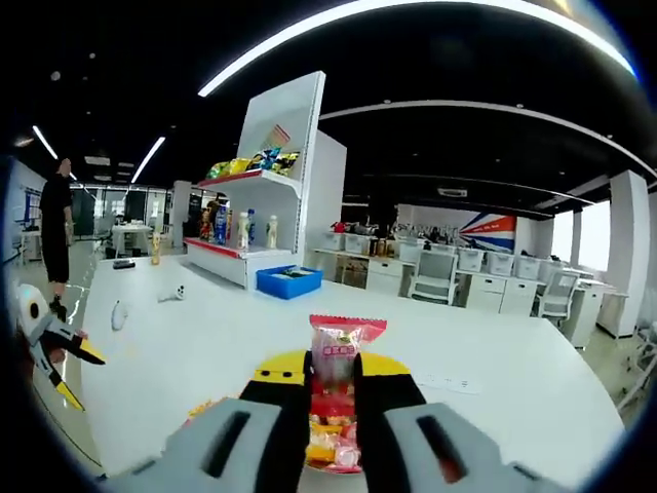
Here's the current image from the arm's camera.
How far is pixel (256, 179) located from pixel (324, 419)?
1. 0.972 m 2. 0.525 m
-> 1
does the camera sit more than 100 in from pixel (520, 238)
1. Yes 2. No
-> 1
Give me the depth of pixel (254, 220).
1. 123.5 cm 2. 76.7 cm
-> 1
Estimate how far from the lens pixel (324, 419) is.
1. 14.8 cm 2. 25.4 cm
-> 2
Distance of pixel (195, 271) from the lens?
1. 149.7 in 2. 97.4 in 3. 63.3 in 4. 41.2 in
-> 4
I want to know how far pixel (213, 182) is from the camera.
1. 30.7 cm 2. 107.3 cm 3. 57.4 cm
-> 2
